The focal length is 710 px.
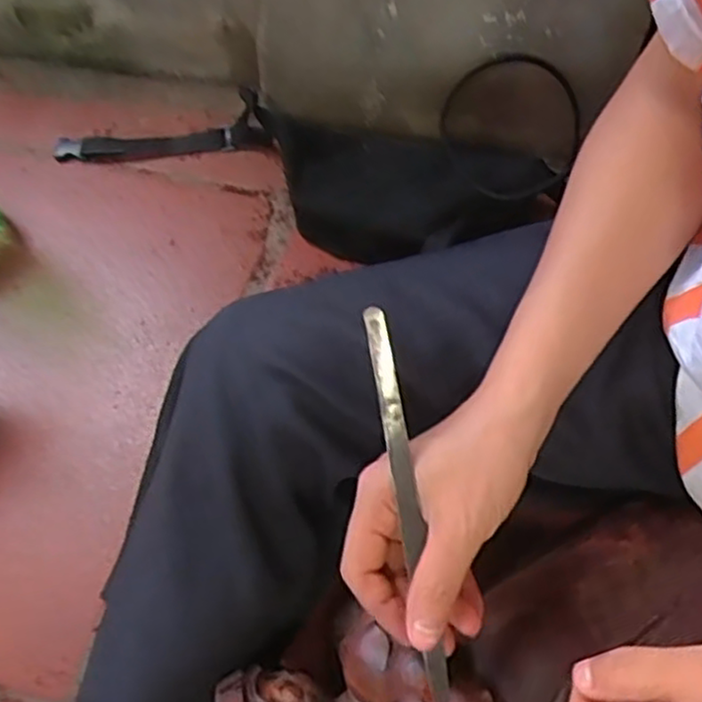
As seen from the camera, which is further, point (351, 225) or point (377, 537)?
point (351, 225)

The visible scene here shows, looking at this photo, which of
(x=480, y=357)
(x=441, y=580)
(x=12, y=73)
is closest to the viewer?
(x=441, y=580)

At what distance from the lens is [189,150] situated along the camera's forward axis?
2.644 ft

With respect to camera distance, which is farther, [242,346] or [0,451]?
[0,451]

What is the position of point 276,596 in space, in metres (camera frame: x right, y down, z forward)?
(-0.043, 0.143, 0.440)

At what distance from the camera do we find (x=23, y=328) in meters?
0.719

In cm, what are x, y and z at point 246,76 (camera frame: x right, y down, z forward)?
(-12.4, -32.7, 83.3)

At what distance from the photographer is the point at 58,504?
25.38 inches

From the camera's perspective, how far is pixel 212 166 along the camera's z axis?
0.796m

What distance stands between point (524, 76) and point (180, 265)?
1.296ft

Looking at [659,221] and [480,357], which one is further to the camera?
[480,357]

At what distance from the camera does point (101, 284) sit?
73.9cm

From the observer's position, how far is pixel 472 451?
1.106 feet

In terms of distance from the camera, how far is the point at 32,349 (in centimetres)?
70.8

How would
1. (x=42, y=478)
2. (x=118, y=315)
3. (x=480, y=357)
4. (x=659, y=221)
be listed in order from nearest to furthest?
1. (x=659, y=221)
2. (x=480, y=357)
3. (x=42, y=478)
4. (x=118, y=315)

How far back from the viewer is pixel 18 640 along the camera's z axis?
597mm

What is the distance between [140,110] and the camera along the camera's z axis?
0.828 meters

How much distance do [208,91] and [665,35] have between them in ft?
2.137

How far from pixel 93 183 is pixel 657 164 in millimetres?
631

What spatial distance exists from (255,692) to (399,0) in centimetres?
58.8

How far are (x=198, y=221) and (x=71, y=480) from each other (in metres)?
0.283

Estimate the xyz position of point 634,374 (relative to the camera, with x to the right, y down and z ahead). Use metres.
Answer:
(0.160, 0.013, 0.395)

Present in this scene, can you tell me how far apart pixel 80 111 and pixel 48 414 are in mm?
374
